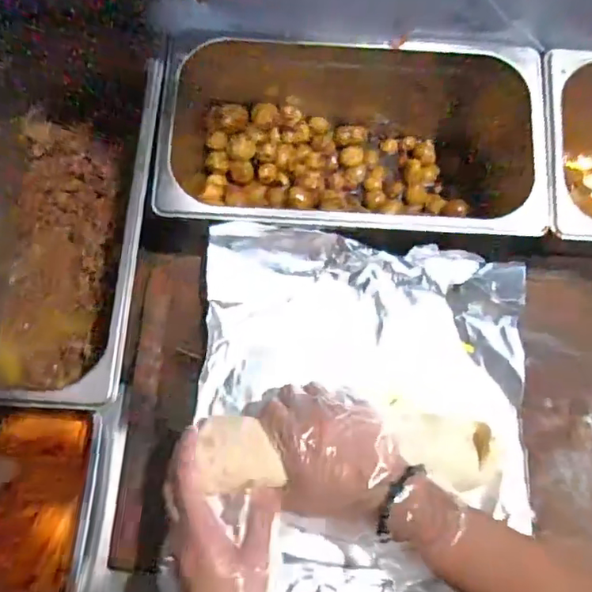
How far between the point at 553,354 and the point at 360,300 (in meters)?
0.19

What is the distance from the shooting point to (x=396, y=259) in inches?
19.70

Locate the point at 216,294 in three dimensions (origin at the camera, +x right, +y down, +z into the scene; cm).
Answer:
(-7.3, -0.2, 49.6)

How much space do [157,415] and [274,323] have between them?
0.14 metres

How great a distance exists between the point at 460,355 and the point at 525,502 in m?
0.14

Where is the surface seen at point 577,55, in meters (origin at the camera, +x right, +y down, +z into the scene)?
(0.240, -0.205, 0.458)

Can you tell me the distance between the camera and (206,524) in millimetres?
362

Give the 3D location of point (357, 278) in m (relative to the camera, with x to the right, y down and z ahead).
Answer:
(0.060, -0.017, 0.521)

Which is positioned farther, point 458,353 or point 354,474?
point 458,353

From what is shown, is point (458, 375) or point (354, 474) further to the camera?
point (458, 375)

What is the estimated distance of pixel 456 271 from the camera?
50.6 centimetres

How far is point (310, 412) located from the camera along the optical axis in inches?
16.60

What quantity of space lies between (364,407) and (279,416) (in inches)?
2.77

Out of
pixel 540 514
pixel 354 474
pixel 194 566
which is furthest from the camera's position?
pixel 540 514

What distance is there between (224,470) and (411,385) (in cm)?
19.6

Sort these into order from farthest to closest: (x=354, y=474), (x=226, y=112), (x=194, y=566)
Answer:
(x=226, y=112) > (x=354, y=474) > (x=194, y=566)

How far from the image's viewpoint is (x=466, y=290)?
50.6 centimetres

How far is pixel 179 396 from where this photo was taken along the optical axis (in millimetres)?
500

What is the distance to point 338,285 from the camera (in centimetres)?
52.0

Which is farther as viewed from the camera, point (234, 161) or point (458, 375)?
point (234, 161)

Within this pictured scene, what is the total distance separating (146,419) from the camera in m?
0.49

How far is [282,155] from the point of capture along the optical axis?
555 millimetres

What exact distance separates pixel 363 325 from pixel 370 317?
10 mm
